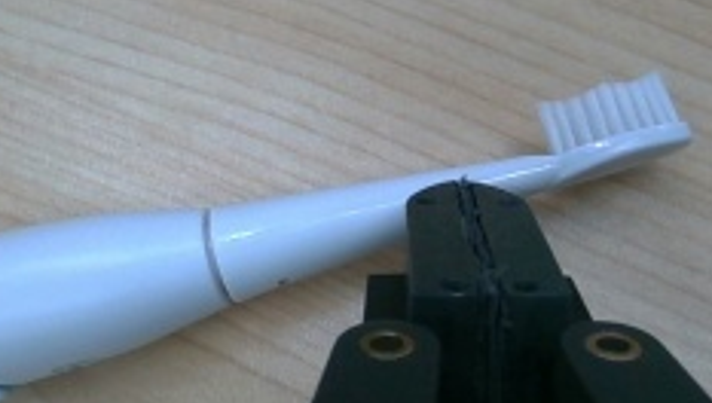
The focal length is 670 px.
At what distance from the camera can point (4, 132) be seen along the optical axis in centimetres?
13.7

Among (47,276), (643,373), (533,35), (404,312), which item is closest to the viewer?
(643,373)

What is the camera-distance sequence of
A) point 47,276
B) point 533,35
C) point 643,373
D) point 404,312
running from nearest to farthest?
point 643,373
point 404,312
point 47,276
point 533,35

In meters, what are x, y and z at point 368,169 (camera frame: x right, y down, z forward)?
(0.003, -0.006, 0.126)

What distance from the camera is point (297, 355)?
11.5 cm

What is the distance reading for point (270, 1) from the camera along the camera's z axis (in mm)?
143

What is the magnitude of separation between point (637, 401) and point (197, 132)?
0.321 ft

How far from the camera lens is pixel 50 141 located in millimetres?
135

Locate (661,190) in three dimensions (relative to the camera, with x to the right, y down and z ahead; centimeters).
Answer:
(5.7, -0.2, 11.9)

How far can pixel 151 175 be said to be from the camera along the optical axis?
130 mm

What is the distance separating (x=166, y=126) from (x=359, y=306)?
54 mm

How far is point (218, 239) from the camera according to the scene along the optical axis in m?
0.10

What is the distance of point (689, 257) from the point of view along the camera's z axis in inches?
4.49

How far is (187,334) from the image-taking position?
0.12 m

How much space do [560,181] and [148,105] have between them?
0.08 metres

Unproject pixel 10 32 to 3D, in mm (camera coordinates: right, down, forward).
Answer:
(-73, -36, 146)

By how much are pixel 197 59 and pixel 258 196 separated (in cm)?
3.4

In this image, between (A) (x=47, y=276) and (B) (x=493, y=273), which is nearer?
(B) (x=493, y=273)

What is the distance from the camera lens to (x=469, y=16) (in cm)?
13.7

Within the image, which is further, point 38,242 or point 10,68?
point 10,68

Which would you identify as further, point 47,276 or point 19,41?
point 19,41

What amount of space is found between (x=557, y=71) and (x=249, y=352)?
79 millimetres
